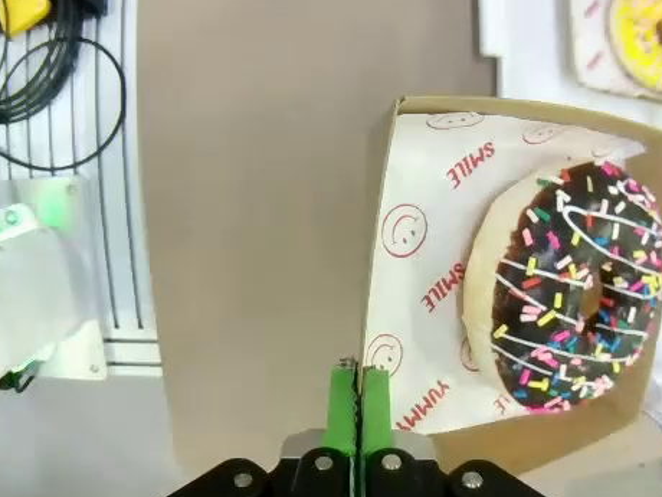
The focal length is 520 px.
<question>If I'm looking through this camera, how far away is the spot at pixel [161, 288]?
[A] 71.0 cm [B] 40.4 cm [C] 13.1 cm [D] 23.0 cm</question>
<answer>[B]</answer>
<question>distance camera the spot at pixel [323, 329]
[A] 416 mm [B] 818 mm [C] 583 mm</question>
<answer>[A]</answer>
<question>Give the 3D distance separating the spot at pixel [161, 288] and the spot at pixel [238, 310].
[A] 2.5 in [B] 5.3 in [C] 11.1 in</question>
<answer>[A]</answer>
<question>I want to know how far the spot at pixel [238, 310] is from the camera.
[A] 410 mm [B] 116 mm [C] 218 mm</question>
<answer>[A]</answer>
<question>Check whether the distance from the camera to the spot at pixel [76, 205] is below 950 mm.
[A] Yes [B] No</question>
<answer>[A]</answer>
